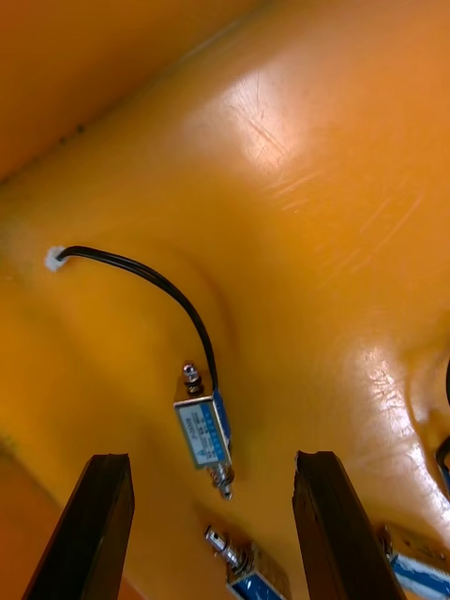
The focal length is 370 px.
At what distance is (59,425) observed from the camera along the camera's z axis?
14.0cm

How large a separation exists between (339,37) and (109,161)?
7.3cm

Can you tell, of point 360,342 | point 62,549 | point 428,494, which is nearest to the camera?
point 62,549

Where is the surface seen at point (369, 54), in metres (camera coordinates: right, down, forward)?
(0.042, -0.065, 0.100)

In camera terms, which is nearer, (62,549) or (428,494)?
(62,549)

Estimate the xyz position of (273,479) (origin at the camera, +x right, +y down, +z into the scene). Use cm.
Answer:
(2.3, 7.6, 14.7)

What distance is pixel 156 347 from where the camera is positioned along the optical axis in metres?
0.129

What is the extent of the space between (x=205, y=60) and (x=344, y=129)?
0.144 ft

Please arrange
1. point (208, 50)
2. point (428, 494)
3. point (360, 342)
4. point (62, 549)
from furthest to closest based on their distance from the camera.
point (428, 494)
point (360, 342)
point (208, 50)
point (62, 549)

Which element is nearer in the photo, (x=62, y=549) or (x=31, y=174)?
(x=62, y=549)

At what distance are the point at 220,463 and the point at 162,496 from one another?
1.58 inches

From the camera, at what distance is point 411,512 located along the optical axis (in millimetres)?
151

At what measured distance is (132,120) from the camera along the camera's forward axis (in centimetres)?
10.6

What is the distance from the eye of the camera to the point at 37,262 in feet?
0.393

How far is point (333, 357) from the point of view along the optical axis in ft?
0.423

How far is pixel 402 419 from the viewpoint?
0.449 feet

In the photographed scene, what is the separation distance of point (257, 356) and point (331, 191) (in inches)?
2.35

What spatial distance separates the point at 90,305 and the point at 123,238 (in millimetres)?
26

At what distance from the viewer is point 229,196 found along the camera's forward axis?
0.369ft

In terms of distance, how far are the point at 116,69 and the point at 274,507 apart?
16.5 cm

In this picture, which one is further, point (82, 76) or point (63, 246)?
point (63, 246)

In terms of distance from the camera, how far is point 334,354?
0.422 ft

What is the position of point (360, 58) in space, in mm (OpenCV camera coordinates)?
(40, -64, 101)
